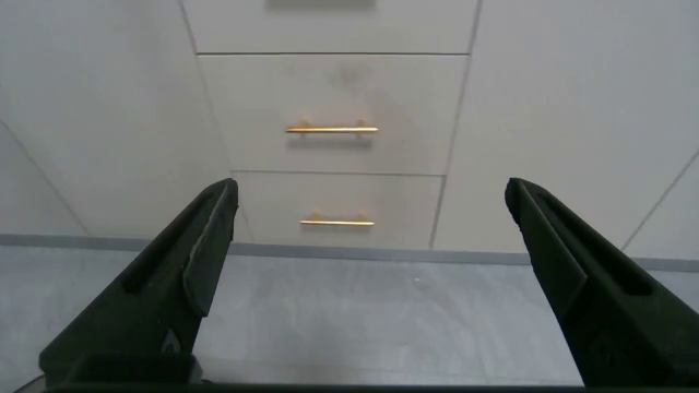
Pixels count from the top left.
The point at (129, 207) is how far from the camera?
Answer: Somewhere near 76.6 cm.
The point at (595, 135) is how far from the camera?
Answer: Somewhere near 57.6 cm.
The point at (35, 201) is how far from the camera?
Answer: Somewhere near 77.9 cm.
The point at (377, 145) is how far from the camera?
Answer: Somewhere near 60.3 cm.
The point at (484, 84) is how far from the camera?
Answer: Somewhere near 52.4 cm.
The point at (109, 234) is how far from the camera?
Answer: Somewhere near 83.5 cm.
